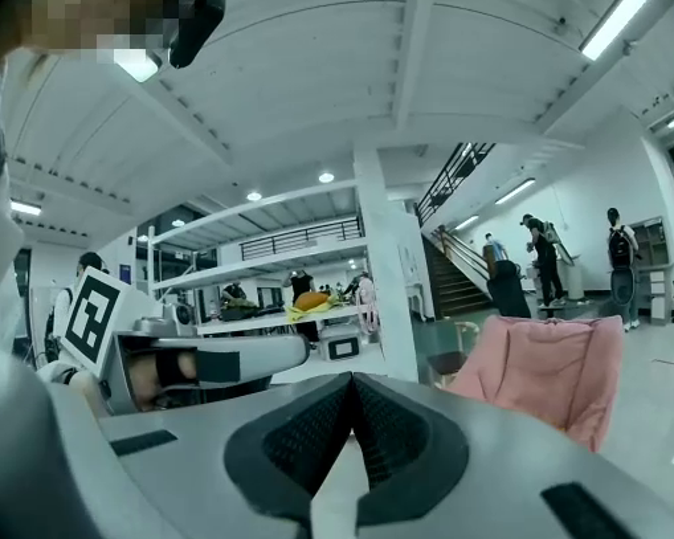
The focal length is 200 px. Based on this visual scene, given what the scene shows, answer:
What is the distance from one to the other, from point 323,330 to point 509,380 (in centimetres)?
119.4

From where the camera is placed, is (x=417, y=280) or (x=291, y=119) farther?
(x=417, y=280)

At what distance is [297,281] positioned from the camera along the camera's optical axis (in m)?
3.440

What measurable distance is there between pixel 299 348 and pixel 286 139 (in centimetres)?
245.5

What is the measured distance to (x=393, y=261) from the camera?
1.643 meters

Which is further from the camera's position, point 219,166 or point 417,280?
point 417,280

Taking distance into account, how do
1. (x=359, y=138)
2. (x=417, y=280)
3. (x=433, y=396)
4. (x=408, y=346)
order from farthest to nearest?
(x=417, y=280), (x=359, y=138), (x=408, y=346), (x=433, y=396)

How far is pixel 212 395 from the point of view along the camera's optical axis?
123mm

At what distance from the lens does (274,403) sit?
72 mm

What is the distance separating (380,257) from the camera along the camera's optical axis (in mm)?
1654

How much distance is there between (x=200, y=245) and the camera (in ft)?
6.161

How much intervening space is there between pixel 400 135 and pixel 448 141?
0.536m

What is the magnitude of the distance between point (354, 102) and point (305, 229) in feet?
4.394

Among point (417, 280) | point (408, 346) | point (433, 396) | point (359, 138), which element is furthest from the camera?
point (417, 280)

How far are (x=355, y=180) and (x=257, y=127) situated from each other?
134.2cm

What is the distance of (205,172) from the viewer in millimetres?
2084

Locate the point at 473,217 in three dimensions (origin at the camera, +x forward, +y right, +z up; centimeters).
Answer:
(416.6, 331.2, 130.5)

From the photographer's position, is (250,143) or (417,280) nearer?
(250,143)

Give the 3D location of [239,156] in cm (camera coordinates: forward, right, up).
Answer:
(207.9, -116.4, 131.6)

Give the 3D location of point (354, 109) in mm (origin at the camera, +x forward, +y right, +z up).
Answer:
(1684, 139, 1598)

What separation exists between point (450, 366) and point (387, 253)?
1.070m

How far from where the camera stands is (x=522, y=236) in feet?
9.905

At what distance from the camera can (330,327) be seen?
4.834 feet
